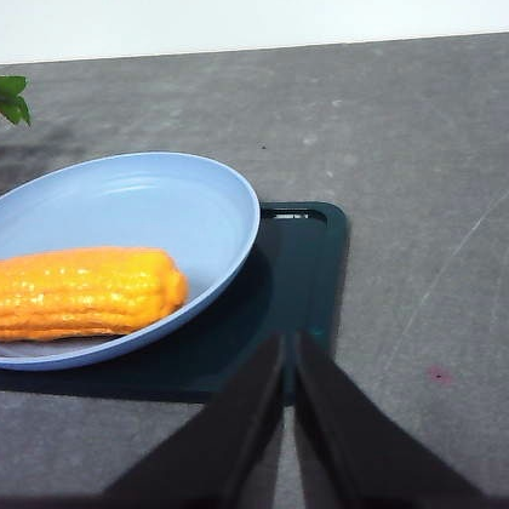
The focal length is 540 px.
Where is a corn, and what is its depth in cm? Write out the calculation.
Position in the image: (99, 290)
Endpoints: (56, 251), (63, 336)
Span in the image = sqrt((63 - 56)^2 + (336 - 251)^2) = 85 px
Real span: about 4.4 cm
Distance = focal length * real span / span in the image = 540 * 4.4 / 85 = 28.0 cm
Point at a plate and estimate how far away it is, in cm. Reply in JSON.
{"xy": [186, 205], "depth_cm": 39.0}
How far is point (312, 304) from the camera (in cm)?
29.7
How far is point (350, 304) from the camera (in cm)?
30.3
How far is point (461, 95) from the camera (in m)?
0.530
